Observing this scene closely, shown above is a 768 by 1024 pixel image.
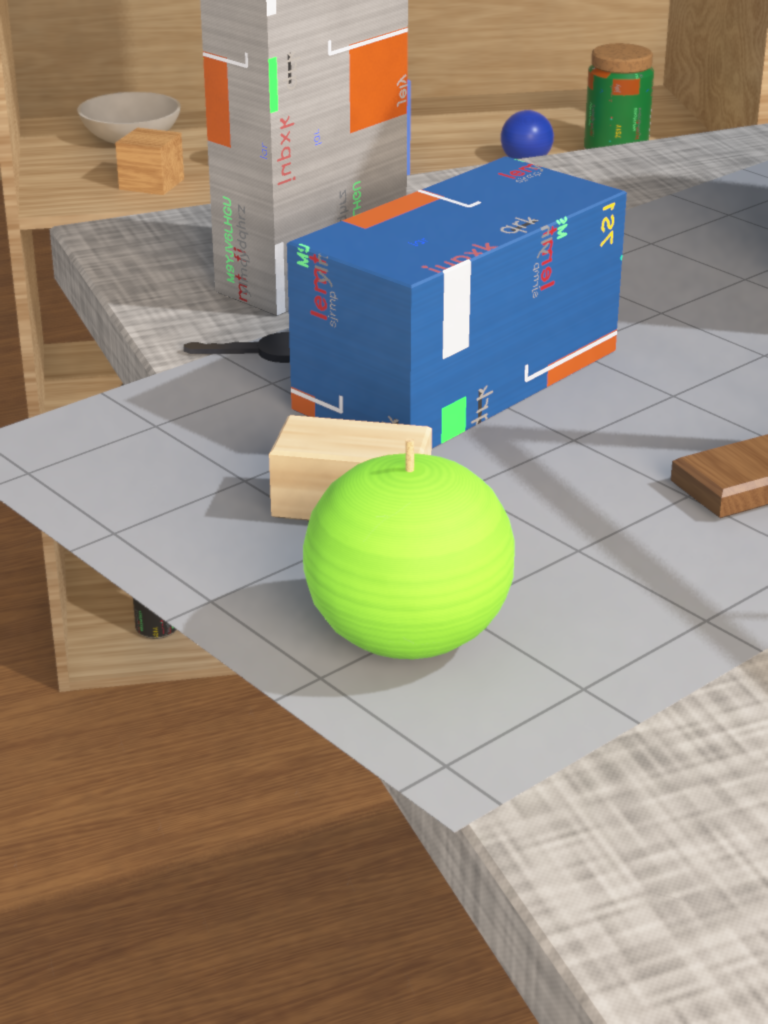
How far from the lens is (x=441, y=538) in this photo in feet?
1.74

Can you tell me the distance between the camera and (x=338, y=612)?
54.3cm

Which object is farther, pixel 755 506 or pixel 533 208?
pixel 533 208

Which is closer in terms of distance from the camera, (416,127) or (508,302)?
(508,302)

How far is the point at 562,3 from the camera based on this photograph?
140.84 inches

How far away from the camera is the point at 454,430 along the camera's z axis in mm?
690

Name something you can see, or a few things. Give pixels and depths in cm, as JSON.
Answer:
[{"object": "box", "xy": [455, 298], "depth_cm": 66.2}]

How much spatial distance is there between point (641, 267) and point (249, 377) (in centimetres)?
20.8

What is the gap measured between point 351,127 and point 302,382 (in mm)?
144

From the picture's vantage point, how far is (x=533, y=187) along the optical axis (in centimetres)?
72.6

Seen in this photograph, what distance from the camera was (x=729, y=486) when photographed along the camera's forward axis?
63.6 centimetres

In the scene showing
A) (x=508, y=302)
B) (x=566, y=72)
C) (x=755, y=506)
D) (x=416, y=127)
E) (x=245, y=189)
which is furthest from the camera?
(x=566, y=72)

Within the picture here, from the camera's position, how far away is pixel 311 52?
29.50 inches

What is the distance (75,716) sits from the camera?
6.748 ft

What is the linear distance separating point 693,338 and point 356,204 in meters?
0.16

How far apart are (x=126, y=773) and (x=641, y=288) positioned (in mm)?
1278

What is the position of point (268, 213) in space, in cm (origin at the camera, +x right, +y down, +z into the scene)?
(-4.9, -12.7, 76.8)

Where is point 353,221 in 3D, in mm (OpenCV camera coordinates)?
(-12, -111, 694)
